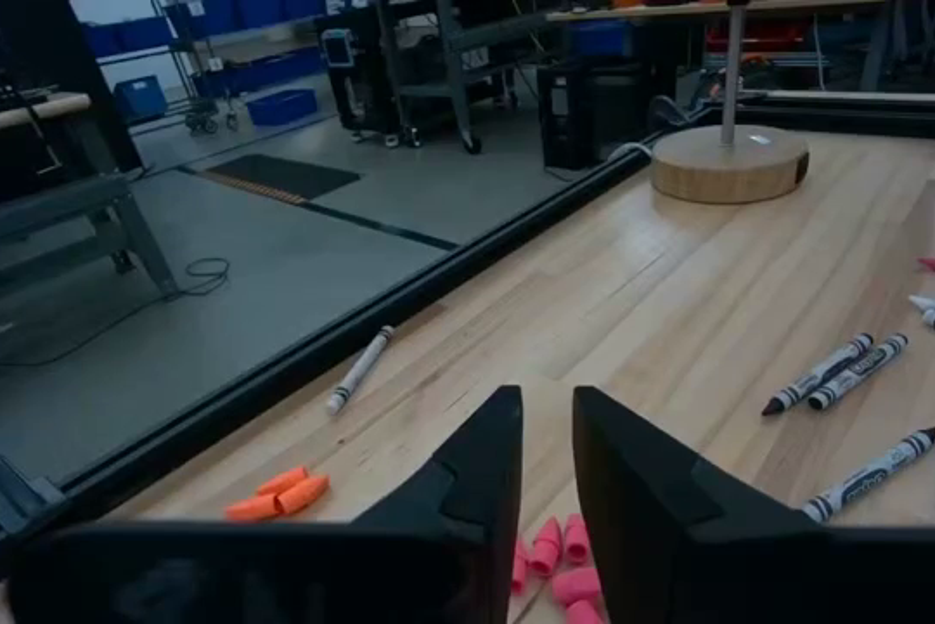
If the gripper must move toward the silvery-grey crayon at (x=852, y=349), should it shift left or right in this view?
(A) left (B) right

(B) right

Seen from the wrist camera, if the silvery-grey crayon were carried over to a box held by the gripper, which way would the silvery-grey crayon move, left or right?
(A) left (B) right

(A) left

